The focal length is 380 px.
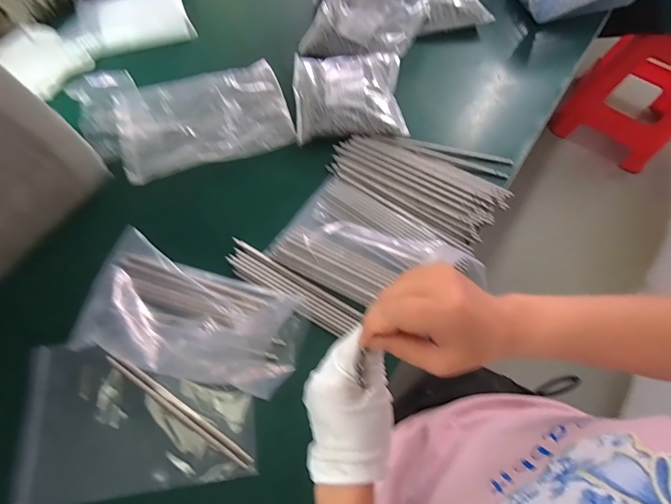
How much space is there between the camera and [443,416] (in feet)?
1.341

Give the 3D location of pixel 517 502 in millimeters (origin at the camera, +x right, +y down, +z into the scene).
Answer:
(114, 157, 239)

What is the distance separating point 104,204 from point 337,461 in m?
0.561

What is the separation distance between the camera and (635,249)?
165.9cm

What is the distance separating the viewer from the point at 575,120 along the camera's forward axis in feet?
4.821

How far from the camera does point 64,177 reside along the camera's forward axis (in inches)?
22.19

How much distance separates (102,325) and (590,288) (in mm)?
1997

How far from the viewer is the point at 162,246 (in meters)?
0.609

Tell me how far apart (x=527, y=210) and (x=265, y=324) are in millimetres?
1551

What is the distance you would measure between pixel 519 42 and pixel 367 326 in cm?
81.1

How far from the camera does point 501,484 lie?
27.4 cm

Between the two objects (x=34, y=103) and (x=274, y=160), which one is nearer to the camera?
(x=34, y=103)

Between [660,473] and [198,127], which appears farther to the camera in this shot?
[198,127]

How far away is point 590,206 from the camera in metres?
1.634

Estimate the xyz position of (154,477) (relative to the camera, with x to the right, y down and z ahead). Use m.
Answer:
(-0.232, 0.290, 0.491)

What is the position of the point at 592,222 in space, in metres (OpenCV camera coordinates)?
(1.115, -0.129, 1.660)

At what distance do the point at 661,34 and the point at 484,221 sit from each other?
1109 millimetres

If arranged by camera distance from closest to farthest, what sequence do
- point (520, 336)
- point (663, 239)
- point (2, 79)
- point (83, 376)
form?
point (520, 336) < point (2, 79) < point (83, 376) < point (663, 239)

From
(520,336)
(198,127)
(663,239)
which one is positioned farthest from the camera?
(663,239)

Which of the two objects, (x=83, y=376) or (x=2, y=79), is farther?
(x=83, y=376)

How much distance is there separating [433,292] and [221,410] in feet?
1.208

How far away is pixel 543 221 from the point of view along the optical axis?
5.682 feet

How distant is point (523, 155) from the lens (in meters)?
0.664
